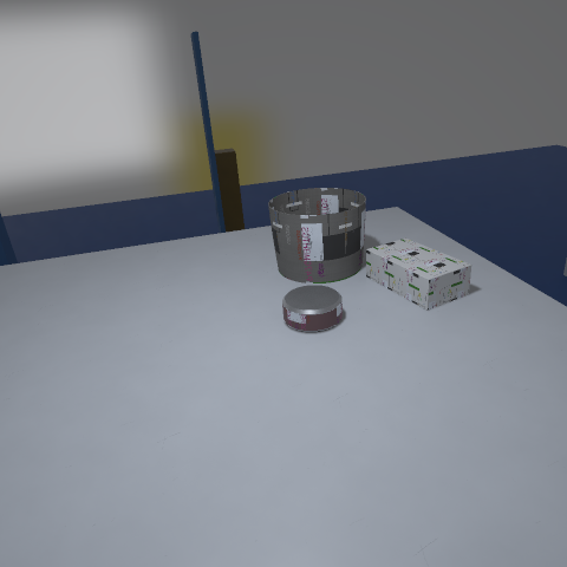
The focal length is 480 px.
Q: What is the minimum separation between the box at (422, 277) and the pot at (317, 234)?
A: Around 18mm
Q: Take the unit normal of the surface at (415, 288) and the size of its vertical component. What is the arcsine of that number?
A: Around 0°
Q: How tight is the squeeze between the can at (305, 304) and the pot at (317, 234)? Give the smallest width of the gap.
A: Around 70mm
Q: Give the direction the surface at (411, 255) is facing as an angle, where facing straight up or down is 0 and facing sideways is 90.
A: Around 0°
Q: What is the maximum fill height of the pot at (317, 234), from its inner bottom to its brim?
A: Around 117mm
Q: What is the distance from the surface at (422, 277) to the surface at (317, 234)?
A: Around 176mm
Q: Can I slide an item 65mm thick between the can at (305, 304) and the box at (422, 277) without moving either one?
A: Yep
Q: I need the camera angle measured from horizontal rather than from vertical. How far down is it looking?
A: Around 25°
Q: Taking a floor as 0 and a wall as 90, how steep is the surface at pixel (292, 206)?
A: Around 88°
